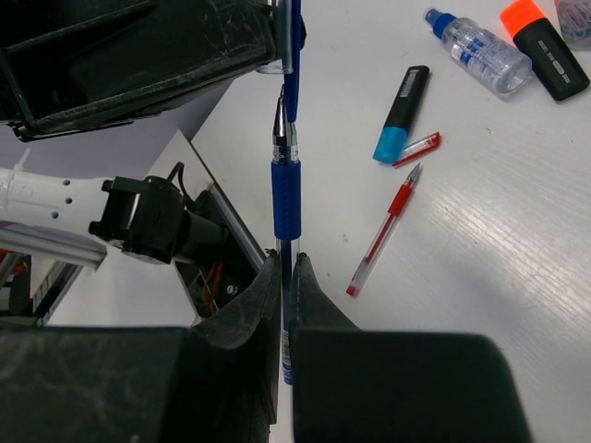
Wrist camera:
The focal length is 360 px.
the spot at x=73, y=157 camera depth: 61.5 cm
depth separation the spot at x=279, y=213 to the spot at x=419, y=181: 19.9 cm
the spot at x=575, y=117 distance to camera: 26.7 cm
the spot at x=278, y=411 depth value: 8.7 cm
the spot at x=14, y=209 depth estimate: 35.5 cm
